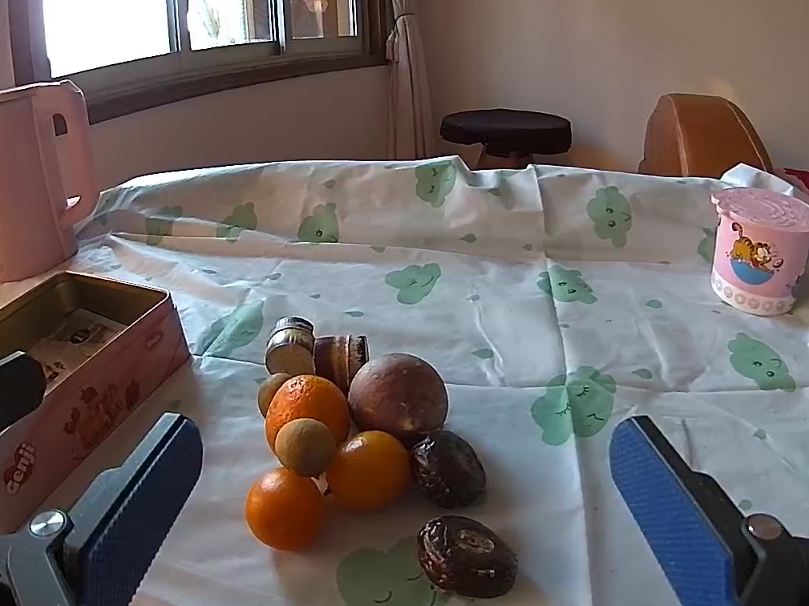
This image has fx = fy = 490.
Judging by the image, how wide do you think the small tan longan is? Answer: Around 25 mm across.
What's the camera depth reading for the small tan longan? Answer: The camera is 191 mm from the small tan longan.
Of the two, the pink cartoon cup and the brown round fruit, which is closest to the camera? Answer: That would be the brown round fruit.
